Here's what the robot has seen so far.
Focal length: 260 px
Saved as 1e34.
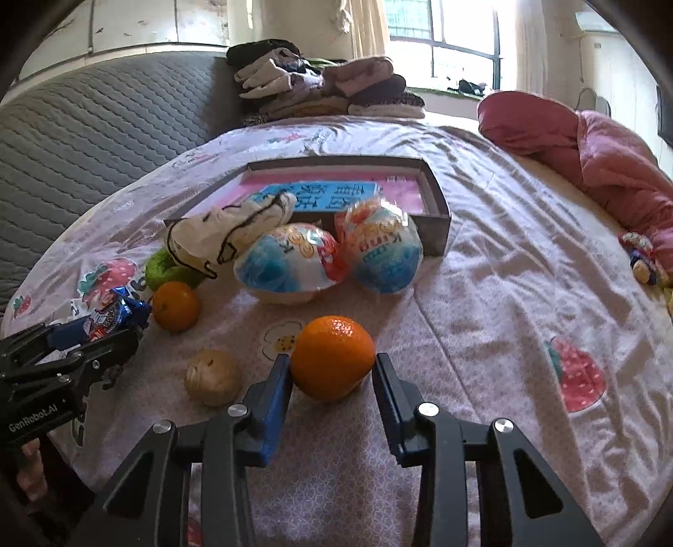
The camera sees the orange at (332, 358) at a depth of 99 mm.
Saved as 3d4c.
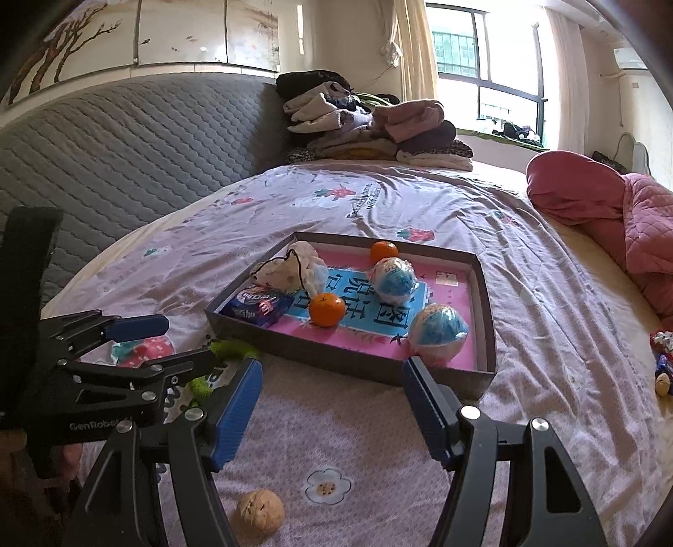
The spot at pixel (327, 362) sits 225 mm from the camera.
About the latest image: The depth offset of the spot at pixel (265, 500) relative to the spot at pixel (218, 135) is -721 mm.
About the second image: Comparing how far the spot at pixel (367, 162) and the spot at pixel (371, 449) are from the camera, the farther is the spot at pixel (367, 162).
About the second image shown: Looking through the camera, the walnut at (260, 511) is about 115 mm away.
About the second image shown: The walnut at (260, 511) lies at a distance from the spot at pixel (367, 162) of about 1231 mm.
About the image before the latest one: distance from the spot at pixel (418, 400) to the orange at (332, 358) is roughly 37 mm
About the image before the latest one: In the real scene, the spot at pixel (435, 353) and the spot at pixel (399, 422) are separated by 79 mm, point to point.
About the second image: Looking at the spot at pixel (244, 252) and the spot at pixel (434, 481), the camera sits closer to the spot at pixel (434, 481).
